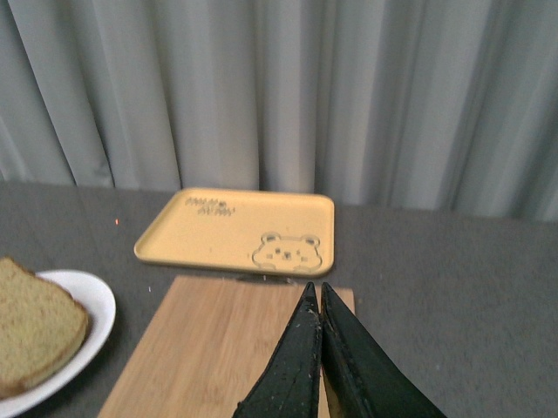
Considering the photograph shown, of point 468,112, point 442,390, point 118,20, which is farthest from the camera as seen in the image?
point 468,112

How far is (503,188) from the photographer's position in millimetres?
630

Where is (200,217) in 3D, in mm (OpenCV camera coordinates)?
(-147, 7, 644)

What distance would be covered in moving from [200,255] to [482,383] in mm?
397

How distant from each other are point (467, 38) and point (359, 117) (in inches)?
7.71

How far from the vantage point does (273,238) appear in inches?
22.99

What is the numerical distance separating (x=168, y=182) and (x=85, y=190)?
0.20 meters

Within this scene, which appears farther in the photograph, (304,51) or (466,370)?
(304,51)

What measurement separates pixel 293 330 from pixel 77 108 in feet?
2.35

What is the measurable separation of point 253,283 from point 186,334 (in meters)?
0.12

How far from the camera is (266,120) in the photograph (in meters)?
0.65

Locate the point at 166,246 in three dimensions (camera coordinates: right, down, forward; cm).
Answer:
(-18.4, 5.4, 56.7)

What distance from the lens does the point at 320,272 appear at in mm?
498

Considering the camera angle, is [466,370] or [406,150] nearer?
[466,370]

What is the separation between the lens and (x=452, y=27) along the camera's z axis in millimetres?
524

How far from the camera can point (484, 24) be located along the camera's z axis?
0.50 m

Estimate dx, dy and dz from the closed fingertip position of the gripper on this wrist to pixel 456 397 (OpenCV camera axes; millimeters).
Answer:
(168, 161, 242)

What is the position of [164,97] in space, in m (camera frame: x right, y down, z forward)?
(-0.211, -0.214, 0.635)

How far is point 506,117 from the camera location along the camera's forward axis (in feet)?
1.92

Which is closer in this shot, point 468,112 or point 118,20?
point 118,20

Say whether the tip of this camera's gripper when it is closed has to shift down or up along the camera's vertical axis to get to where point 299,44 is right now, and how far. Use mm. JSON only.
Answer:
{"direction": "up", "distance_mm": 291}

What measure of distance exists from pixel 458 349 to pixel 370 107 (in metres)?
0.40

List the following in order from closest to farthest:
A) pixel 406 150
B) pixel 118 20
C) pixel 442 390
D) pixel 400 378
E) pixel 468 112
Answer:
pixel 400 378 → pixel 442 390 → pixel 118 20 → pixel 468 112 → pixel 406 150

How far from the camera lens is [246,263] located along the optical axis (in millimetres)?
525

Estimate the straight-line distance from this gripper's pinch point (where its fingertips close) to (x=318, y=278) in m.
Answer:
0.41

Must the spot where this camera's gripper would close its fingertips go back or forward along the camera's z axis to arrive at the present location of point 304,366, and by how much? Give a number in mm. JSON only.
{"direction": "back", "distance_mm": 32}

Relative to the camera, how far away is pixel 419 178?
2.163ft
